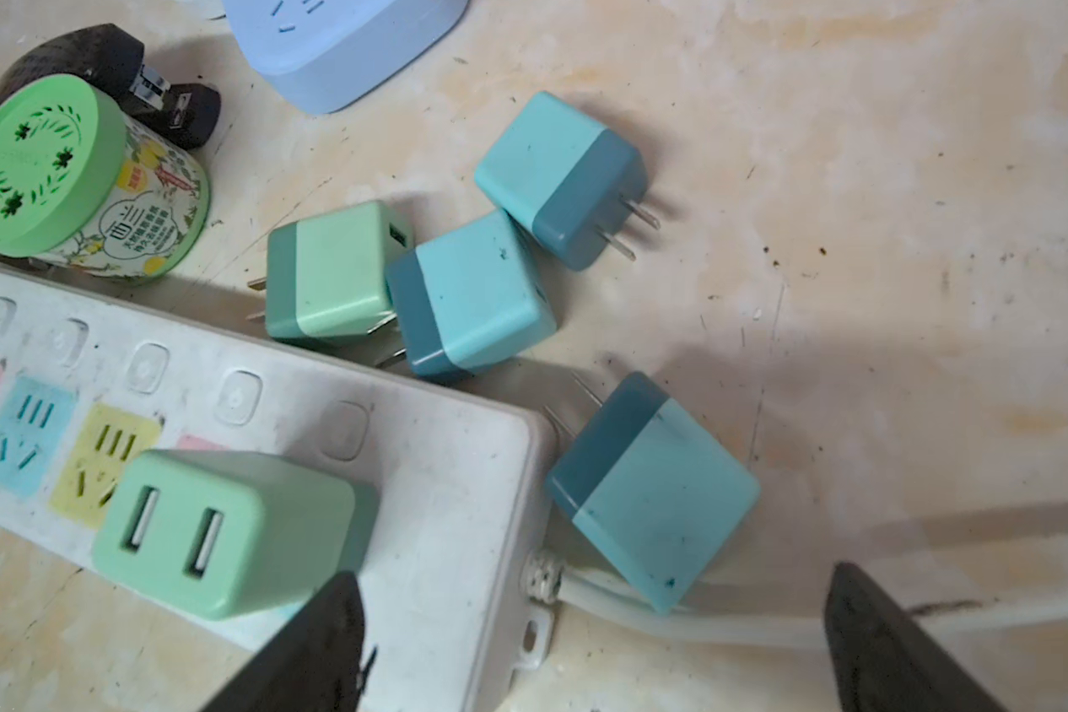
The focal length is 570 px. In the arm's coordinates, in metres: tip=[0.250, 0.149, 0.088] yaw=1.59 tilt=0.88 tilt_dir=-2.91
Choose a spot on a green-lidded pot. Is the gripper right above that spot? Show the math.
Green-lidded pot: at (79, 192)
Going straight down, the gripper lands at: (633, 580)
Offset right in the picture ≈ -0.191 m
Offset up in the picture ≈ 0.117 m
Picture right, in the arm's axes = (cos(yaw), sin(yaw)) = (cos(1.59), sin(1.59)) = (-0.019, 1.000)
Picture up, in the arm's axes = (-sin(yaw), cos(yaw)) = (-1.000, -0.019)
Move = offset right · picture right + offset up · picture up = -0.191 · (-0.019, 1.000) + 0.117 · (-1.000, -0.019) = (-0.113, -0.193) m
Target = tip + move = (0.250, 0.149) + (-0.113, -0.193) = (0.137, -0.044) m
Length of the move = √((-0.113)² + (-0.193)²) = 0.224 m
Lined up (within 0.02 m)? 0.224 ≥ 0.02, so no
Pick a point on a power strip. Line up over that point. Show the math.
Power strip: at (12, 382)
Going straight down, the gripper lands at: (633, 580)
Offset right in the picture ≈ -0.228 m
Offset up in the picture ≈ 0.059 m
Picture right, in the arm's axes = (cos(yaw), sin(yaw)) = (cos(1.59), sin(1.59)) = (-0.019, 1.000)
Picture up, in the arm's axes = (-sin(yaw), cos(yaw)) = (-1.000, -0.019)
Move = offset right · picture right + offset up · picture up = -0.228 · (-0.019, 1.000) + 0.059 · (-1.000, -0.019) = (-0.055, -0.229) m
Target = tip + move = (0.250, 0.149) + (-0.055, -0.229) = (0.195, -0.080) m
Length of the move = √((-0.055)² + (-0.229)²) = 0.236 m
Already lined up (within 0.02 m)? 0.236 ≥ 0.02, so no
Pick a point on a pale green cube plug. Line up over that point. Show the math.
Pale green cube plug: at (332, 251)
Going straight down, the gripper lands at: (633, 580)
Offset right in the picture ≈ -0.100 m
Offset up in the picture ≈ 0.095 m
Picture right, in the arm's axes = (cos(yaw), sin(yaw)) = (cos(1.59), sin(1.59)) = (-0.019, 1.000)
Picture up, in the arm's axes = (-sin(yaw), cos(yaw)) = (-1.000, -0.019)
Move = offset right · picture right + offset up · picture up = -0.100 · (-0.019, 1.000) + 0.095 · (-1.000, -0.019) = (-0.093, -0.102) m
Target = tip + move = (0.250, 0.149) + (-0.093, -0.102) = (0.157, 0.047) m
Length of the move = √((-0.093)² + (-0.102)²) = 0.138 m
Already lined up (within 0.02 m)? 0.138 ≥ 0.02, so no
